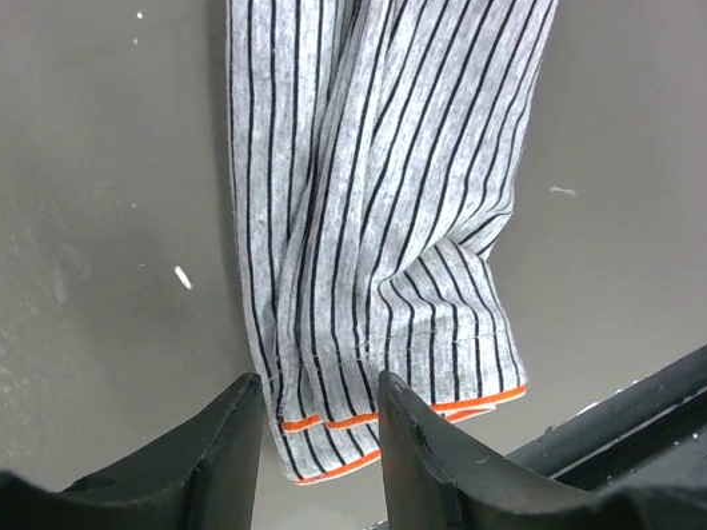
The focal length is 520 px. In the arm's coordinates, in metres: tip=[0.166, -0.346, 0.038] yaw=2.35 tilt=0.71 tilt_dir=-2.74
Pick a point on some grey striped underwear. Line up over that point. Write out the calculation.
Grey striped underwear: pixel (380, 110)
Spot straight below the gripper: (316, 384)
Offset right in the picture ≈ 0.019 m
Offset up in the picture ≈ 0.076 m
Picture right, in the arm's axes = (cos(yaw), sin(yaw)) = (cos(2.35), sin(2.35)) = (-0.703, 0.711)
Picture up, in the arm's axes = (-sin(yaw), cos(yaw)) = (-0.711, -0.703)
Move = offset right × picture right + offset up × picture up = 0.019 × (-0.703, 0.711) + 0.076 × (-0.711, -0.703) = (-0.067, -0.040) m
Target = tip + move = (0.166, -0.346) + (-0.067, -0.040) = (0.099, -0.386) m
Length of the move = √((-0.067)² + (-0.040)²) = 0.078 m
Already lined up (within 0.02 m)? 0.078 ≥ 0.02, so no
